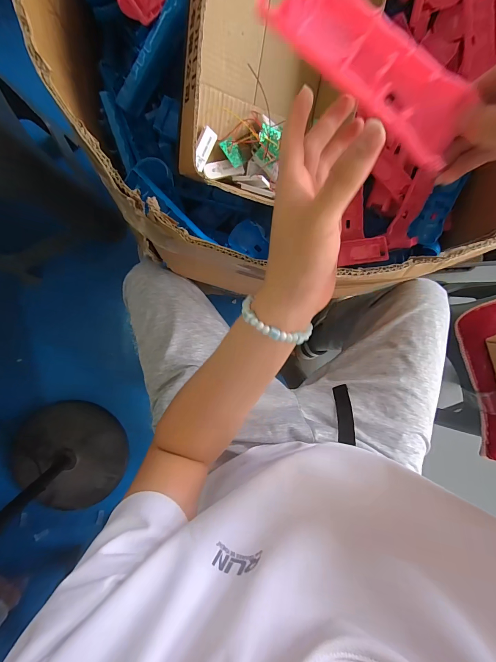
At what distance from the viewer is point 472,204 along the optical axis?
1.719ft

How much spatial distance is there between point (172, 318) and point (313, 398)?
26.8 centimetres

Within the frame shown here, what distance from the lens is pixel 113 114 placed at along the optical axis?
40.9 centimetres

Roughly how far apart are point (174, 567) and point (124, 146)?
489 millimetres

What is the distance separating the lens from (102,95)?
1.313ft

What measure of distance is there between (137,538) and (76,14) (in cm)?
59.8

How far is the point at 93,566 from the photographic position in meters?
0.208

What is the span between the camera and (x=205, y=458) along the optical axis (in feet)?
1.087

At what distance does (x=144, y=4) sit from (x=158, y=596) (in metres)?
0.570

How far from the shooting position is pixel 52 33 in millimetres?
327

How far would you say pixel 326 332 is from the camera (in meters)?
0.907

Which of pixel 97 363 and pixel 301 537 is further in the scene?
pixel 97 363

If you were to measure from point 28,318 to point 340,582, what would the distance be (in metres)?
1.154

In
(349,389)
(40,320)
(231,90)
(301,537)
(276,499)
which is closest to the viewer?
(301,537)

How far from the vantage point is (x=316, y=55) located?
19.4 cm

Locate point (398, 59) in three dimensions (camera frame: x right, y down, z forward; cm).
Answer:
(9.6, -17.3, 19.3)

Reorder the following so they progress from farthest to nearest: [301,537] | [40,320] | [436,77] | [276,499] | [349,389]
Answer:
1. [40,320]
2. [349,389]
3. [276,499]
4. [301,537]
5. [436,77]

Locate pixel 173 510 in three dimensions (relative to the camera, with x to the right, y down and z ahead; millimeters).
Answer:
(-65, 156, 264)

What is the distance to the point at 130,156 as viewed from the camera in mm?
434

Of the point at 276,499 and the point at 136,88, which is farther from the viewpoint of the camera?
the point at 136,88

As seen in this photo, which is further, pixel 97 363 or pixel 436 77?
pixel 97 363

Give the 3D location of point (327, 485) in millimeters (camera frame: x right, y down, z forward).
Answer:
(81, 158, 311)

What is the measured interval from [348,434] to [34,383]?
1.081 m
